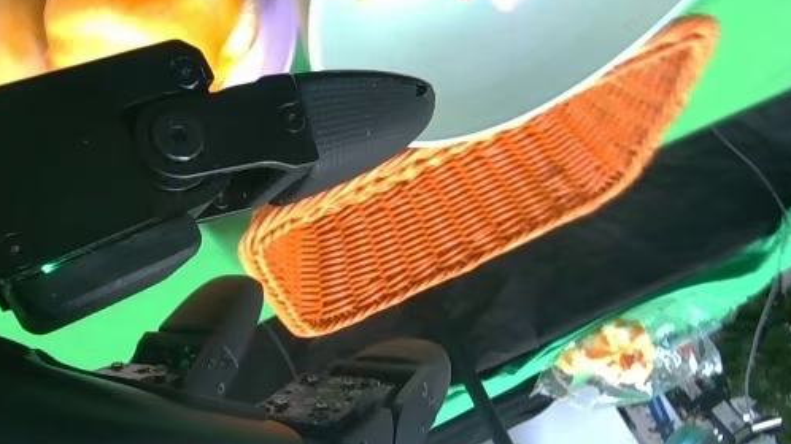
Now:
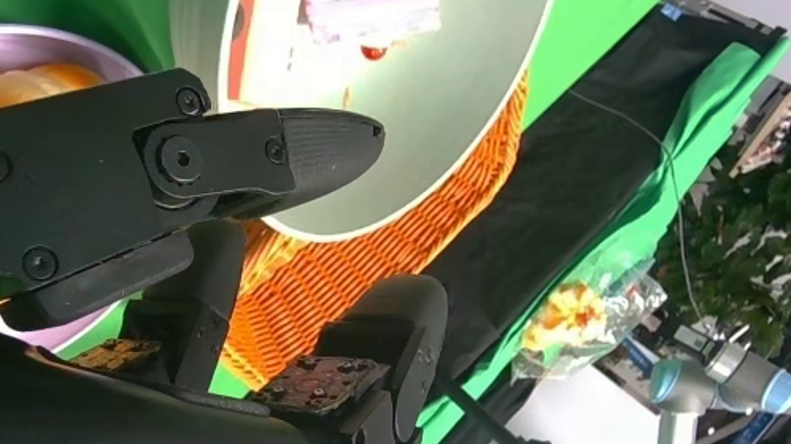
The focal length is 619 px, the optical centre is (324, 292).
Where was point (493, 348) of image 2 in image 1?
[527, 355]
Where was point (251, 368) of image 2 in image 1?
[285, 299]
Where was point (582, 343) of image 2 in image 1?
[617, 384]
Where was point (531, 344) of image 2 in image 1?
[565, 366]
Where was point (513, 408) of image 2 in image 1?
[522, 417]
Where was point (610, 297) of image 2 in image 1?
[665, 349]
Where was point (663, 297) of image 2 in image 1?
[717, 367]
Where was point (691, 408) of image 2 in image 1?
out of view
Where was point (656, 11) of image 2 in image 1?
out of view
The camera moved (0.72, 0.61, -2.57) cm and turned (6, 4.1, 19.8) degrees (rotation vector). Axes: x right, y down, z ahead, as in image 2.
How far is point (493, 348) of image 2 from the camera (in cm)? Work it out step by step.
Match in image 1: (527, 355)
Lens distortion: small
With the camera's turn undone = (527, 355) rotated by (-6, -4.1, -19.8) degrees = (502, 353)
Shift in x = 502 − 493 = 9 px, too small to triangulate
Depth by eye ≈ 96.5 cm
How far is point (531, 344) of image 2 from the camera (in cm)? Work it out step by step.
Match in image 1: (565, 366)
Lens distortion: small
With the camera's turn undone = (565, 366) rotated by (-6, -4.1, -19.8) degrees = (540, 351)
Shift in x = 540 − 531 = 9 px, too small to triangulate
Depth by eye ≈ 103.8 cm
